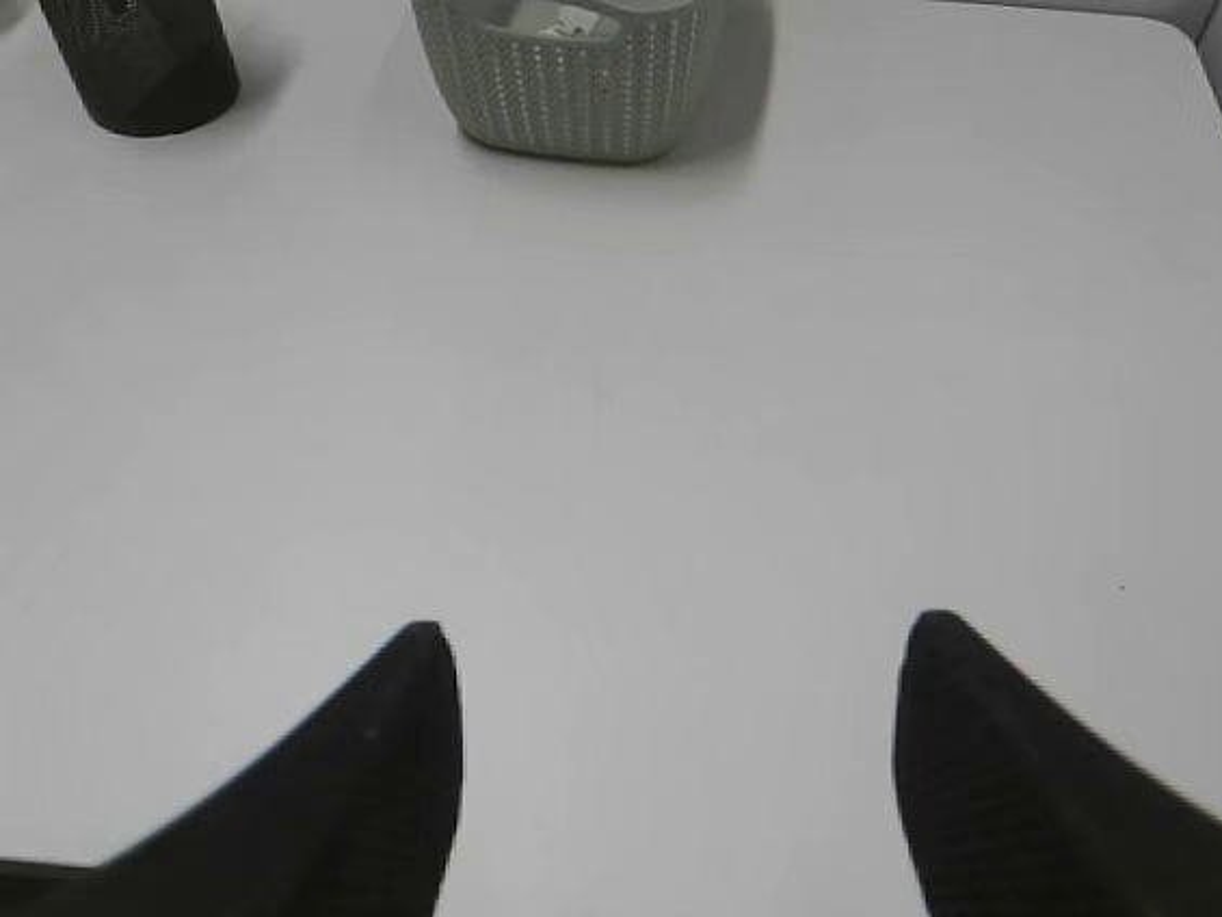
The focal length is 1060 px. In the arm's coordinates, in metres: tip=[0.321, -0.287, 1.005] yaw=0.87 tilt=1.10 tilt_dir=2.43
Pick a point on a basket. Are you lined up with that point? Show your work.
Basket: pixel (587, 98)
Spot straight below the gripper: below the image
Offset right in the image ≈ -0.035 m
Offset up in the image ≈ 0.403 m
Image right, in the arm's axes = (cos(yaw), sin(yaw)) = (cos(0.87), sin(0.87)) = (0.645, 0.764)
Image up, in the arm's axes = (-sin(yaw), cos(yaw)) = (-0.764, 0.645)
Move = offset right × image right + offset up × image up = -0.035 × (0.645, 0.764) + 0.403 × (-0.764, 0.645) = (-0.330, 0.233) m
Target = tip + move = (0.321, -0.287) + (-0.330, 0.233) = (-0.009, -0.054) m
Distance to move = √((-0.330)² + 0.233²) = 0.404 m
Lined up (within 0.02 m)? 0.404 ≥ 0.02, so no
